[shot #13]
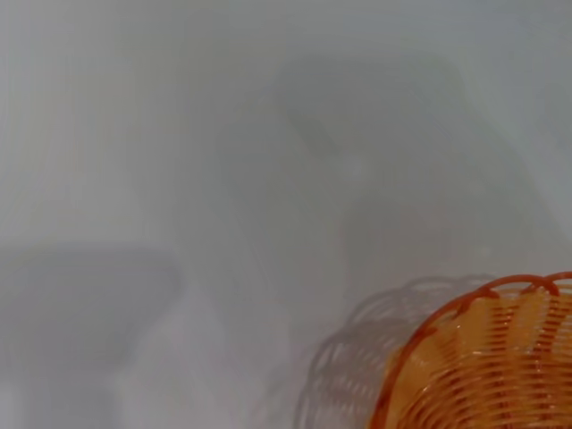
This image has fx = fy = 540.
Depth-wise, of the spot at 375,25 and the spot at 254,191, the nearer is the spot at 254,191.
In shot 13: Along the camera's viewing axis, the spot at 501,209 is 29.2 centimetres out.
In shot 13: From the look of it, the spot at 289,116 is 27.4 centimetres from the camera.
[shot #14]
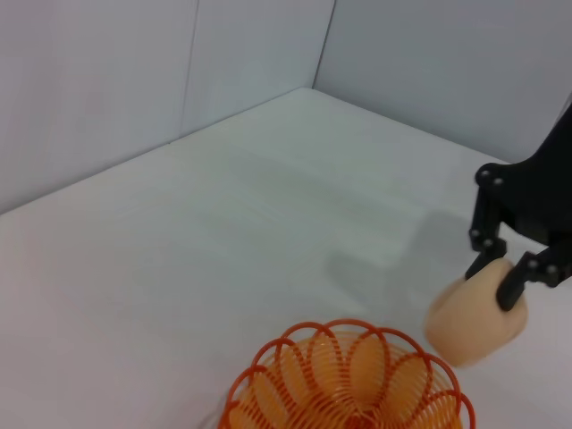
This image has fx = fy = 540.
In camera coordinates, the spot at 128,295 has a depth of 40.9 centimetres.
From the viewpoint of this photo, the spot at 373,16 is 90.9 centimetres away.
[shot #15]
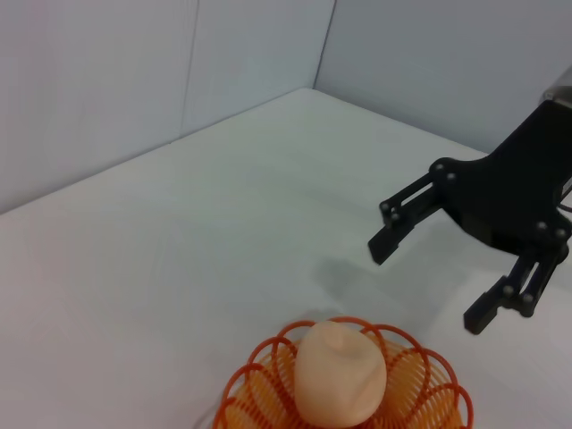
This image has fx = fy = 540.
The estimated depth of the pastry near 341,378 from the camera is 31.4 centimetres.
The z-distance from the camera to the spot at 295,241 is 52.8 centimetres.
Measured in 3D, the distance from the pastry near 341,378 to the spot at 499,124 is 69.8 centimetres.
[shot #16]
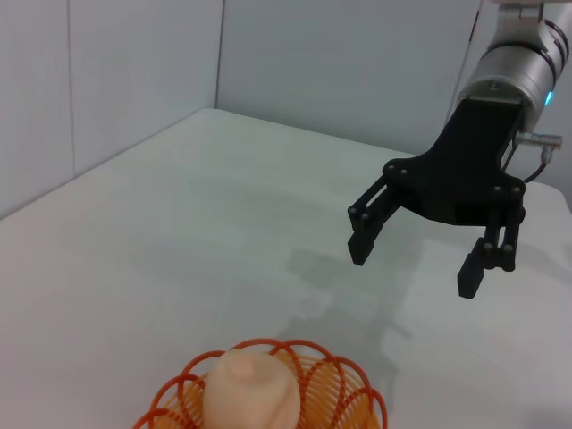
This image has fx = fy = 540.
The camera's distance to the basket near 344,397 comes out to 34.1 centimetres.
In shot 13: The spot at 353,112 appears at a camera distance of 28.6 centimetres.
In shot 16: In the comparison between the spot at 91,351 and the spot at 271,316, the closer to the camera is the spot at 91,351.
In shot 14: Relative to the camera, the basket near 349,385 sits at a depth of 34.6 centimetres.
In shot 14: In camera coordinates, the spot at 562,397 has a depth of 43.5 centimetres.
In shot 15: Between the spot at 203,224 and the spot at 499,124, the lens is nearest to the spot at 203,224.
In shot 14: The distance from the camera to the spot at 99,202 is 50.2 centimetres.
